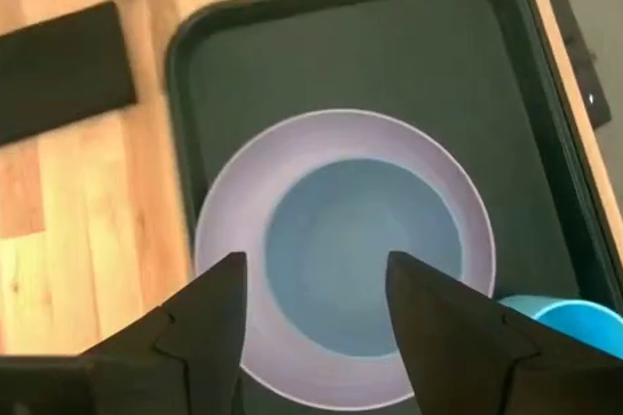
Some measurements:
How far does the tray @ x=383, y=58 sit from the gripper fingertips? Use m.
0.370

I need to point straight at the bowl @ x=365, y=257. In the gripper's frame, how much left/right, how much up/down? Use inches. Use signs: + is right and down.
2.6, 5.2

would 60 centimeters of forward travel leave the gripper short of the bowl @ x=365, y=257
nope

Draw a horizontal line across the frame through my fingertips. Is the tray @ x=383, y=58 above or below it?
above

